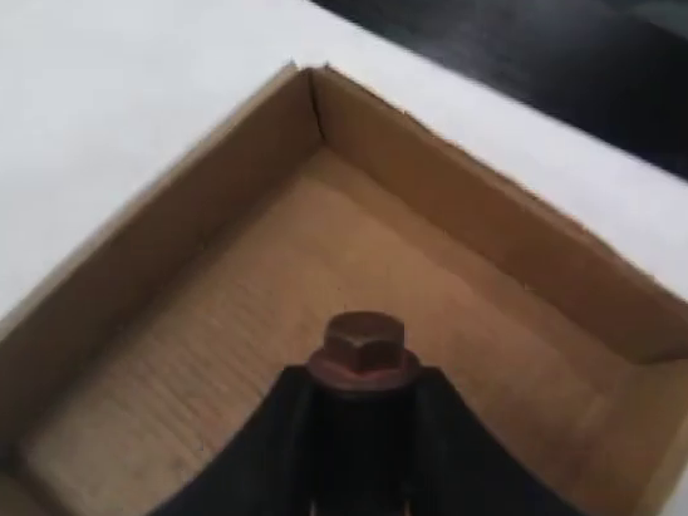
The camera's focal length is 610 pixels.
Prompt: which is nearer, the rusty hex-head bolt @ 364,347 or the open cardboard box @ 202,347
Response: The rusty hex-head bolt.

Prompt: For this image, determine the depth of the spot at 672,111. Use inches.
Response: 9.3 in.

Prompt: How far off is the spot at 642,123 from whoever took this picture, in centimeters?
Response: 23.5 cm.

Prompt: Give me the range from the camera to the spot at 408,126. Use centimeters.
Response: 18.5 cm.

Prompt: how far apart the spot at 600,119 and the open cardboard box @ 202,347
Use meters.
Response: 0.171 m.

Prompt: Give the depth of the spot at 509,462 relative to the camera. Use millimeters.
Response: 84 mm.

